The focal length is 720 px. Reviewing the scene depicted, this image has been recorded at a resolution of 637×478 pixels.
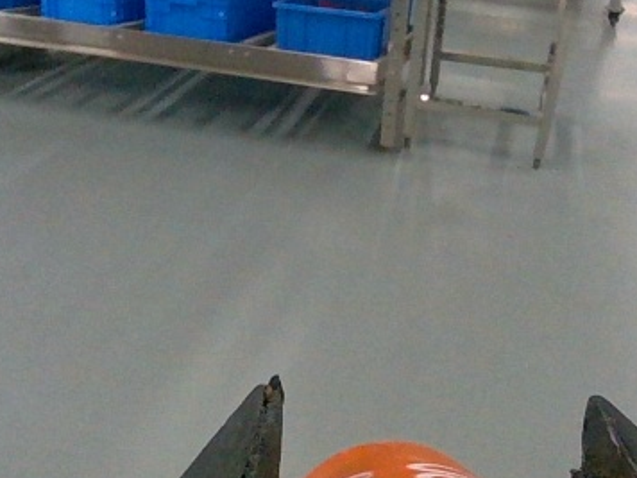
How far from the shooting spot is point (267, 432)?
0.083m

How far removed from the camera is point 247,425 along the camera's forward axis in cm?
8.4

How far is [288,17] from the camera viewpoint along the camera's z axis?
2.313m

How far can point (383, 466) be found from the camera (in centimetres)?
11.6

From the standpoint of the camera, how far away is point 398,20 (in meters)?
2.311

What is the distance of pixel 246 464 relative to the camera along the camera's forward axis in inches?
3.03

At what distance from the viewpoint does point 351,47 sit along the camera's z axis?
2302mm

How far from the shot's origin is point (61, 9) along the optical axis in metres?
2.616

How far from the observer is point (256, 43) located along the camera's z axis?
246.7 centimetres
